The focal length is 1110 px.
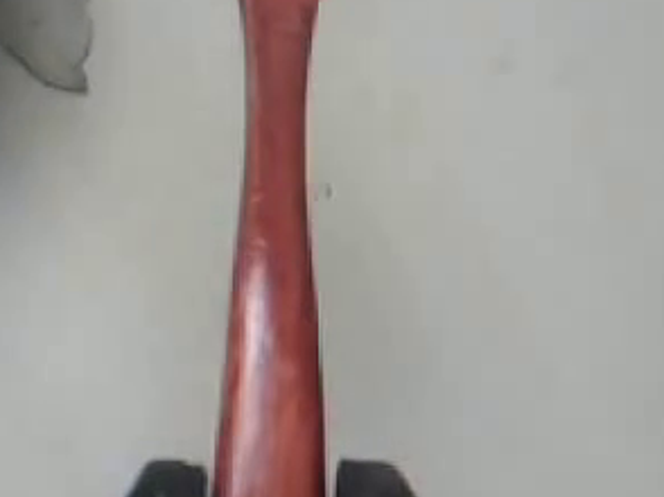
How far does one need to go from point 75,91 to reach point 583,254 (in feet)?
0.585

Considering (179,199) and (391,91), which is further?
(391,91)

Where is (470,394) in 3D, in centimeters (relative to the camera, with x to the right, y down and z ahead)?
(4.3, 4.5, 34.6)

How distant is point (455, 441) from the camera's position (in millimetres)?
344

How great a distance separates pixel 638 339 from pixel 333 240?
12.9 centimetres

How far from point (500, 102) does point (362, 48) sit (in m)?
0.053

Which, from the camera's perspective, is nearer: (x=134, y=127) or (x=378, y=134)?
(x=134, y=127)

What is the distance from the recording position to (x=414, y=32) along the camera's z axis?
1.064 ft

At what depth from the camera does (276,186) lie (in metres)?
0.121

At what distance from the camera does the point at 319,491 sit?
10.6 centimetres

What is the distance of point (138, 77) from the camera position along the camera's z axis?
279 millimetres

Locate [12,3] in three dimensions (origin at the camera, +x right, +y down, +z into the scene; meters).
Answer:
(-0.076, -0.058, 0.261)

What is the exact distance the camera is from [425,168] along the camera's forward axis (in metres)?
0.330

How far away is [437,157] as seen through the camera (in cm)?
33.2

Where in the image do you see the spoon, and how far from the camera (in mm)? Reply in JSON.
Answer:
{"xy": [272, 272], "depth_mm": 116}

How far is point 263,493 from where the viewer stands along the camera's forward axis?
0.340 ft

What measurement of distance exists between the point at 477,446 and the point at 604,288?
0.070m

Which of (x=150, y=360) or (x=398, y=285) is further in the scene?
(x=398, y=285)
